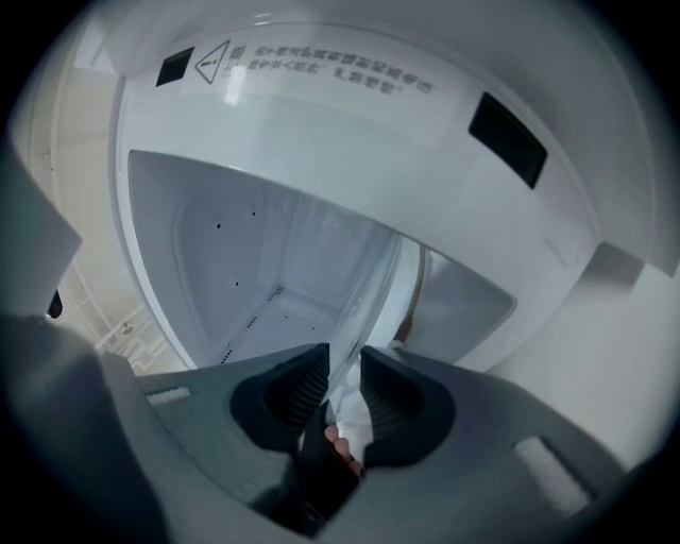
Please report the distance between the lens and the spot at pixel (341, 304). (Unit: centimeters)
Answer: 37
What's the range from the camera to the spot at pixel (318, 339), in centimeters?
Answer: 31
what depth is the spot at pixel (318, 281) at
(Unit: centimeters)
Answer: 35
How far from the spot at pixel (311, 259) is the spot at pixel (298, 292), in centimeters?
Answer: 10
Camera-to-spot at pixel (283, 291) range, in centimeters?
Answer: 35
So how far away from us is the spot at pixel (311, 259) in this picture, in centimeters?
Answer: 32
